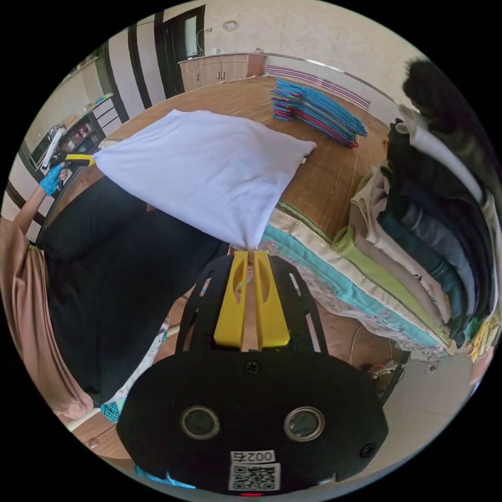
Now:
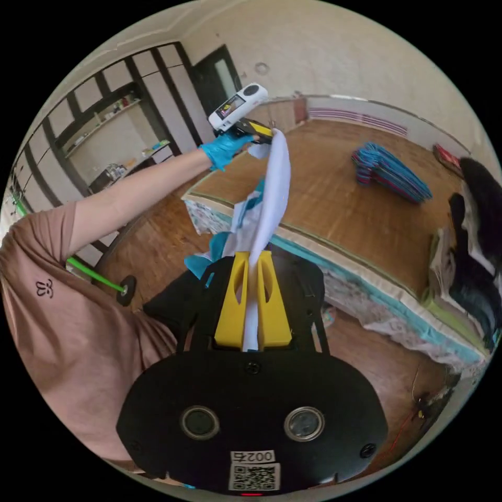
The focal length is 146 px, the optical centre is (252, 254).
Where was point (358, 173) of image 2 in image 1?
[275, 106]
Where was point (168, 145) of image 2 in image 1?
[110, 98]
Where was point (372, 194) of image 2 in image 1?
[287, 126]
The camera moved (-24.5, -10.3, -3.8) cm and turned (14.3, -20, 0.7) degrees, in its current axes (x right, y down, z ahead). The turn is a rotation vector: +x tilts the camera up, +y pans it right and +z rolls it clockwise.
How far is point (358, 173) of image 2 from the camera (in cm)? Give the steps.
Same point in image 1: (275, 106)
Lens distortion: too large to triangulate
Estimated depth ≈ 48.9 cm
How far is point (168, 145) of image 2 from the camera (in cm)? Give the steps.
Same point in image 1: (110, 98)
Lens distortion: too large to triangulate
Estimated depth ≈ 214.7 cm
